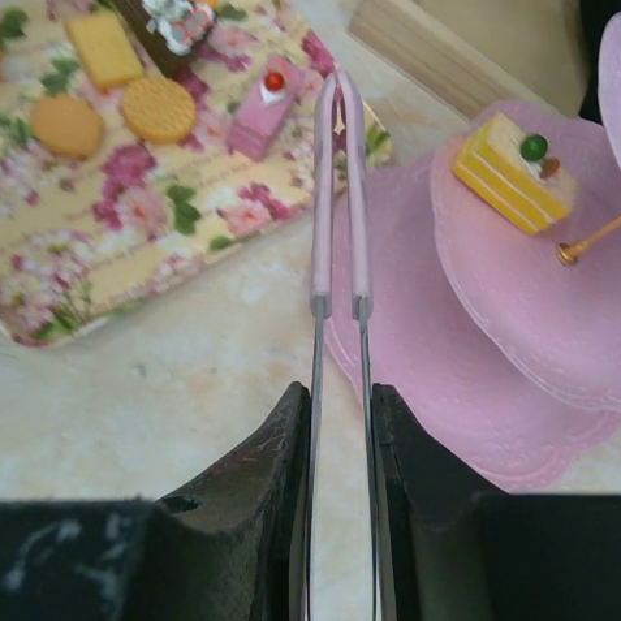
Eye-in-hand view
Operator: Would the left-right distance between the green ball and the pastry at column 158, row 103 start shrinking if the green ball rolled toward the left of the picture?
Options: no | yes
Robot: yes
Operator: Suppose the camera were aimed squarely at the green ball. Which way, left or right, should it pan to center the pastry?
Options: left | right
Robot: left
